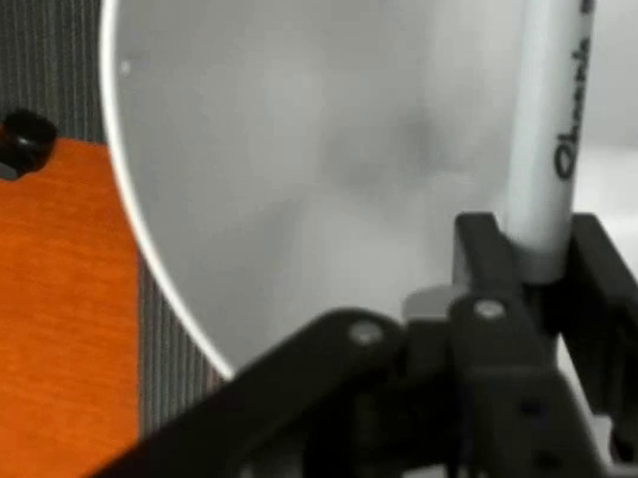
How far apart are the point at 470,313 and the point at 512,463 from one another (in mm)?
40

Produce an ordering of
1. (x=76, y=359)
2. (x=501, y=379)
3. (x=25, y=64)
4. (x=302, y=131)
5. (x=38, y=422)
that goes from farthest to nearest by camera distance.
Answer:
(x=38, y=422)
(x=76, y=359)
(x=25, y=64)
(x=302, y=131)
(x=501, y=379)

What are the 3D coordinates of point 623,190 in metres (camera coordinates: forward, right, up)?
(0.198, 0.070, 0.011)

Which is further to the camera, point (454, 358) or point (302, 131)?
point (302, 131)

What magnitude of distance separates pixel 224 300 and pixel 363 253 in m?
0.039

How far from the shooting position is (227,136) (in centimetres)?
17.4

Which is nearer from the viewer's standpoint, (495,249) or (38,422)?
(495,249)

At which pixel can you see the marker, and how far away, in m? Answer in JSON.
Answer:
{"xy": [563, 18], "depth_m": 0.139}

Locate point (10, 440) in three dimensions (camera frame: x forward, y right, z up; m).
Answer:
(1.398, -0.473, -0.308)

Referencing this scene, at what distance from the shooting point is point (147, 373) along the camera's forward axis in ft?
4.137

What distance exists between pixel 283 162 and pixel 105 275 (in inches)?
41.14

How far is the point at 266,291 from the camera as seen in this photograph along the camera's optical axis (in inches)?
7.08

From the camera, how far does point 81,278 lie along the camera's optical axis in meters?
1.204

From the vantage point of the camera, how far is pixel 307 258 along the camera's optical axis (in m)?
0.189

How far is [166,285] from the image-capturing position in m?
0.163

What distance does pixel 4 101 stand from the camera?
3.587 feet

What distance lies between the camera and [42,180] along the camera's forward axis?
44.80 inches

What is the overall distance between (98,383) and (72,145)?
1.235 feet
